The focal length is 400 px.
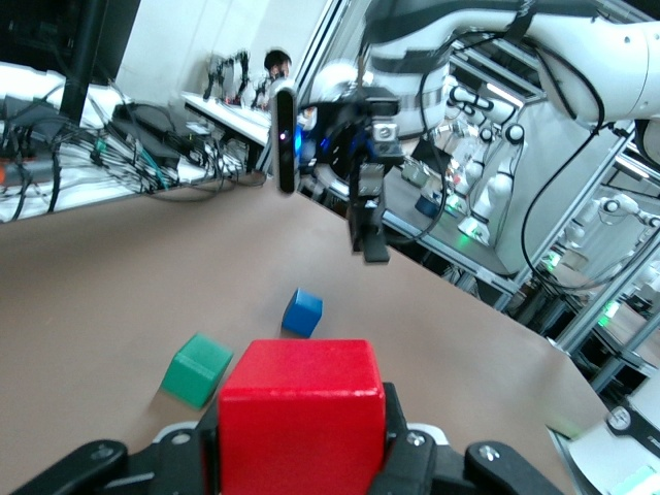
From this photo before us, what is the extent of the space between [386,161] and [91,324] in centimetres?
37.9

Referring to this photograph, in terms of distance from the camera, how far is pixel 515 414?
2.508ft

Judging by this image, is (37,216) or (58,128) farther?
(58,128)

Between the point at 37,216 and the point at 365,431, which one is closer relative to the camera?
the point at 365,431

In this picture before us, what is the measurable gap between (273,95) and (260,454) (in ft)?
1.270

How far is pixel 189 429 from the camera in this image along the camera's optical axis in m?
0.120

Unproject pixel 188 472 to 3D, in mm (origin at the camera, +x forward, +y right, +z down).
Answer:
(95, -35, 53)

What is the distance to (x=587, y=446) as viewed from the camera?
70.6cm

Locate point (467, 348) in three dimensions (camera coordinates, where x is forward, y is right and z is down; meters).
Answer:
(0.935, 0.315, 0.225)

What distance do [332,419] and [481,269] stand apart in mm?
1920

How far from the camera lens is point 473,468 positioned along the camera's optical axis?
10.6 cm

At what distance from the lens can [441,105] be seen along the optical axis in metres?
0.507

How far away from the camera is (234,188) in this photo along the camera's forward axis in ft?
3.651

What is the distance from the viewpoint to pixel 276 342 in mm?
159

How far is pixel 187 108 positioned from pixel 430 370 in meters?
1.891

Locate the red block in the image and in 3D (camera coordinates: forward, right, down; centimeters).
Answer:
[298, 413], at (11.6, -1.0, 4.7)

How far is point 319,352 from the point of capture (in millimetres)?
148

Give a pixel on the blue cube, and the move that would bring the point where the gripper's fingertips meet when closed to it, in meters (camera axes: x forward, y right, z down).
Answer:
(302, 311), offset (0.455, -0.037, 0.030)

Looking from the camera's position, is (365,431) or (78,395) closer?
(365,431)
